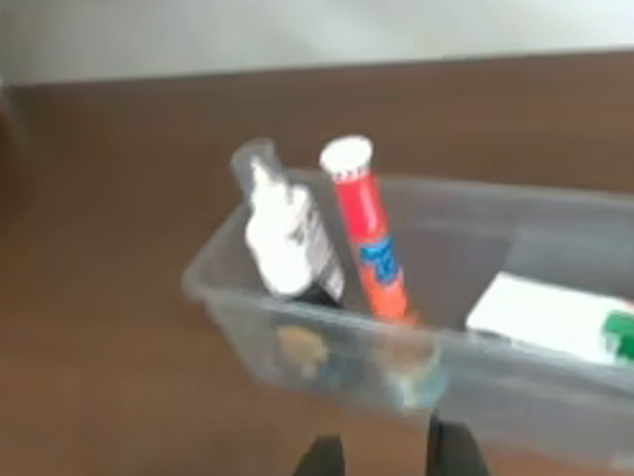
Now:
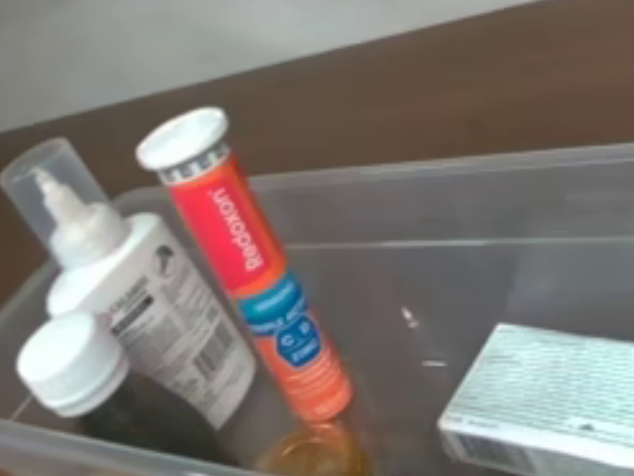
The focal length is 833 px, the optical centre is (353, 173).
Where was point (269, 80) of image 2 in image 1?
[326, 79]
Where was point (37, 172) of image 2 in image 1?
[254, 159]
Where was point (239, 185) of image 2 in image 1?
[373, 185]
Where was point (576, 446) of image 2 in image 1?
[535, 338]
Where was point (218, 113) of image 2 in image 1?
[365, 142]
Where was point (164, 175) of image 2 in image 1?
[336, 175]
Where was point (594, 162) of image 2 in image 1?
[564, 198]
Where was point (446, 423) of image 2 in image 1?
[469, 322]
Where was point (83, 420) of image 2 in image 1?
[291, 298]
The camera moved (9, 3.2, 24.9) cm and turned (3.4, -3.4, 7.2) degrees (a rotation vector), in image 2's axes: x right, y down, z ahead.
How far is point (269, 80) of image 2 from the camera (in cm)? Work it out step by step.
In image 1: (326, 79)
Lens distortion: small
Without the rotation = (326, 79) rotated by (-3.4, 3.4, -7.2) degrees = (367, 130)
Parallax in x = 367 - 269 = 98 px
Pixels from centre = 367 - 353 = 14 px
Depth = (focal length × move right - pixels from centre × move ahead) / parallax = (833 × 9 - 14 × 24.9) / 98 = (7497 - 348.6) / 98 = 7148.4 / 98 = 72.9 cm
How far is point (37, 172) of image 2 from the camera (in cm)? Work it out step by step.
In image 1: (254, 159)
Lens distortion: small
Without the rotation = (254, 159) rotated by (-3.4, 3.4, -7.2) degrees = (306, 218)
Parallax in x = 306 - 37 = 269 px
Pixels from centre = 306 - 353 = -47 px
Depth = (focal length × move right - pixels from centre × move ahead) / parallax = (833 × 9 - (-47) × 24.9) / 269 = (7497 - (-1170.3)) / 269 = 8667.3 / 269 = 32.2 cm
